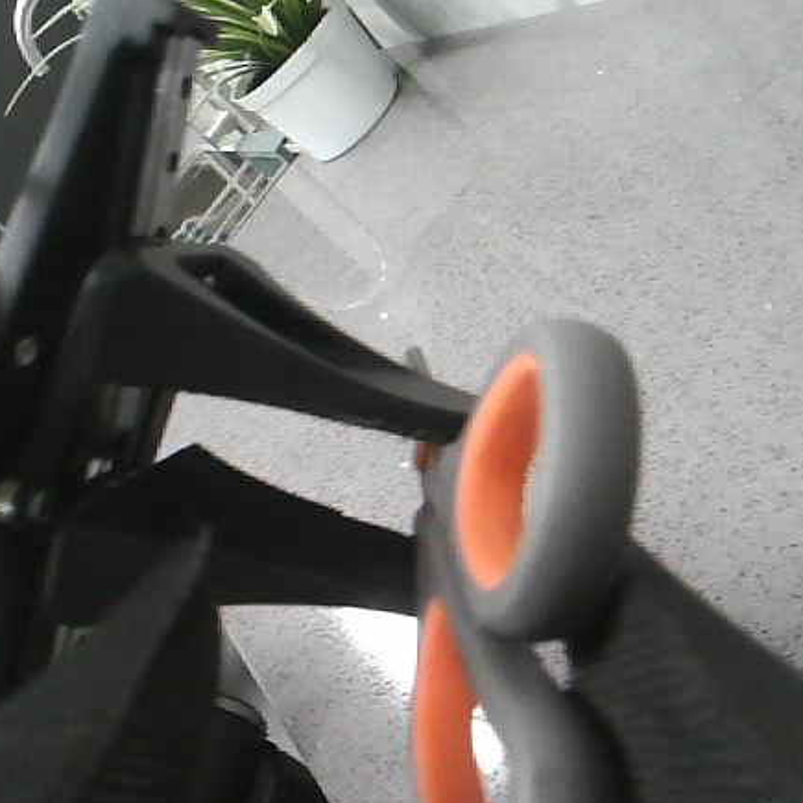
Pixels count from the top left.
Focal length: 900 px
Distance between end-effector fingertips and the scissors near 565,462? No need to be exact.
0.04 m.
